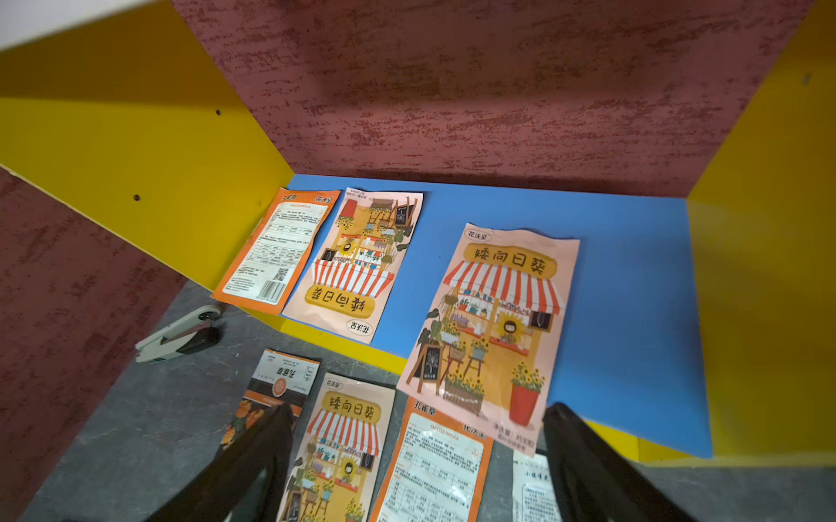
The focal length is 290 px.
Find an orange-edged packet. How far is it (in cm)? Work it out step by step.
Position in the image: (259, 279)
Endpoints: (244, 307), (306, 191)
Apparent size = √((306 - 244)² + (307 - 191)²) = 132 px
Actual size ≈ 16.9 cm
Depth = focal length × actual size / apparent size = 290 × 16.9 / 132 = 37.1 cm
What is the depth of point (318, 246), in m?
0.37
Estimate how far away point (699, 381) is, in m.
0.20
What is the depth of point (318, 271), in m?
0.34
